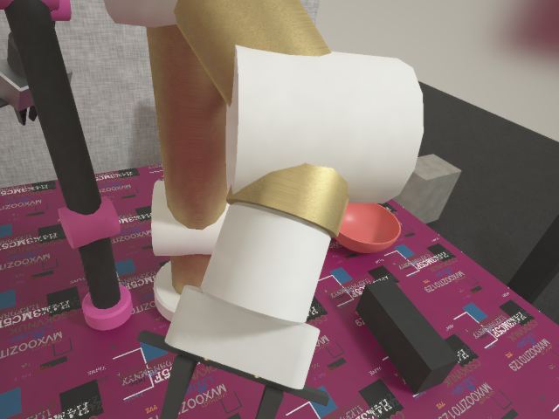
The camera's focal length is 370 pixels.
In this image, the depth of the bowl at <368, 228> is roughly 84.1 centimetres.
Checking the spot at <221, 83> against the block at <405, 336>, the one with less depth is the spot at <221, 83>.
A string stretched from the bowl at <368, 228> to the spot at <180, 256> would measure 46.5 centimetres.
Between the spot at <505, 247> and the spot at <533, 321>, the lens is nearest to the spot at <533, 321>.
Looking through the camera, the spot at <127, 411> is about 46.9 centimetres away.
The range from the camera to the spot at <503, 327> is 66.5 centimetres.
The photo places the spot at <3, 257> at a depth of 64.4 centimetres.
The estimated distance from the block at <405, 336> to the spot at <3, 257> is 68.6 centimetres.
